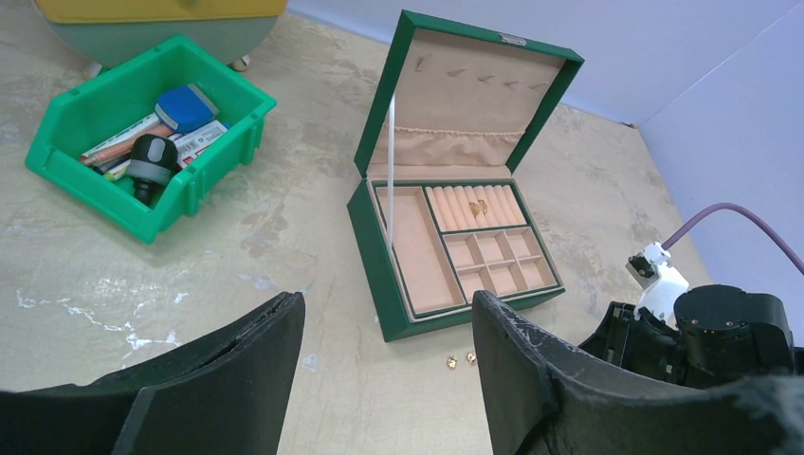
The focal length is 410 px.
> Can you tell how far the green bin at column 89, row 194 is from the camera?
Roughly 34.5 cm from the viewpoint.
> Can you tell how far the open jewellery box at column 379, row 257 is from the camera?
Roughly 43.1 cm from the viewpoint.
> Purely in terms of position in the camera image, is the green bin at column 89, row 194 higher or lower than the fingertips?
The green bin at column 89, row 194 is higher in the camera image.
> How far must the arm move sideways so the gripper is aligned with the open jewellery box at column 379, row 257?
2.2 cm to the left, approximately.
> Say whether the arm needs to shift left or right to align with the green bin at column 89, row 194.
Left.
